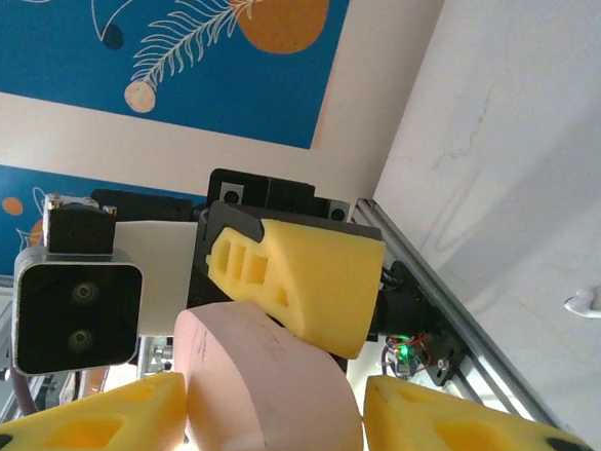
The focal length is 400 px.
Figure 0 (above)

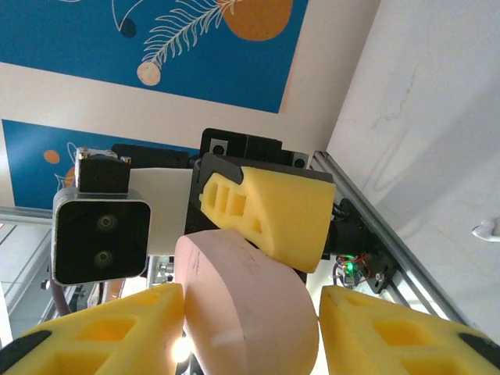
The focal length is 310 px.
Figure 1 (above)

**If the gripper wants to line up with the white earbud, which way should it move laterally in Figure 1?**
right

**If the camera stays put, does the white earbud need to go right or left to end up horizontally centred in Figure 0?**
left

